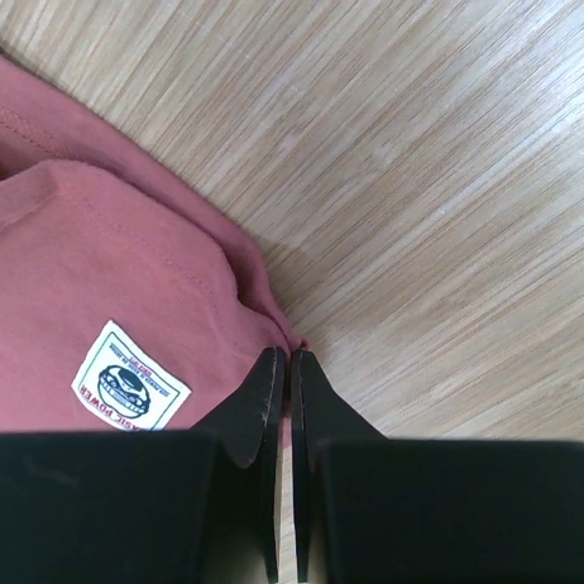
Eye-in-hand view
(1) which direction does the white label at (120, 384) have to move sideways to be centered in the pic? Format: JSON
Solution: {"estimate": "right"}
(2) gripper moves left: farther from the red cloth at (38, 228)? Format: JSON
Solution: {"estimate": false}
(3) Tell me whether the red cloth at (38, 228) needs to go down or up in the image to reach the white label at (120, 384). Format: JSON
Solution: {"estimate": "down"}
